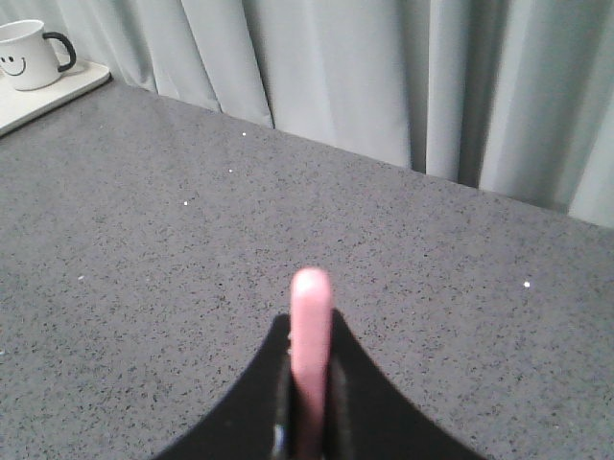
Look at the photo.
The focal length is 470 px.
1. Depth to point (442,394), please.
33.0 centimetres
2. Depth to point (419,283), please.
40.6 centimetres
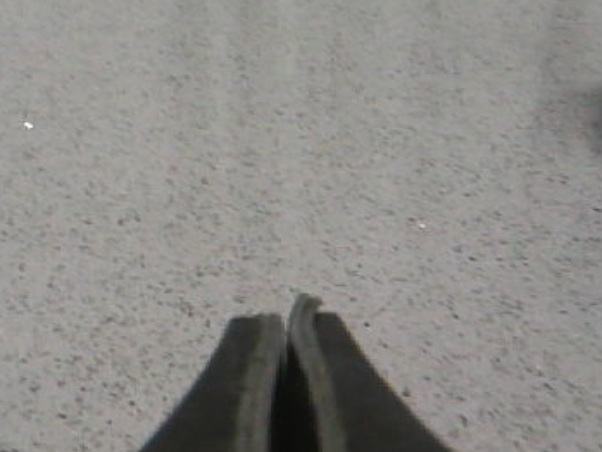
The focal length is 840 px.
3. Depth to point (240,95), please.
44.1 centimetres
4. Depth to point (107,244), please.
34.4 centimetres
